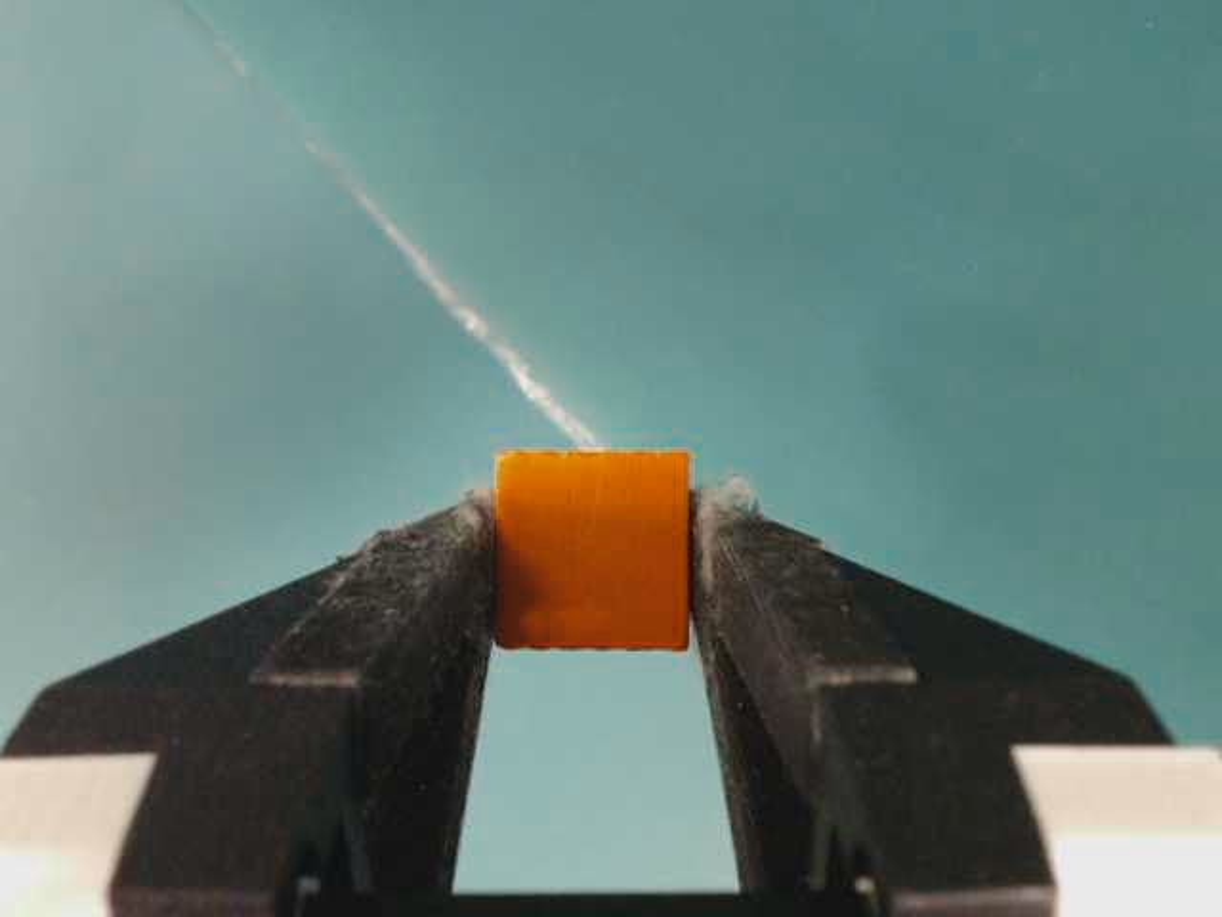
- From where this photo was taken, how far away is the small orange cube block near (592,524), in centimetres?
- about 14.1 centimetres
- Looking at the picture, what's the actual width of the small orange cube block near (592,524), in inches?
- about 0.9 inches
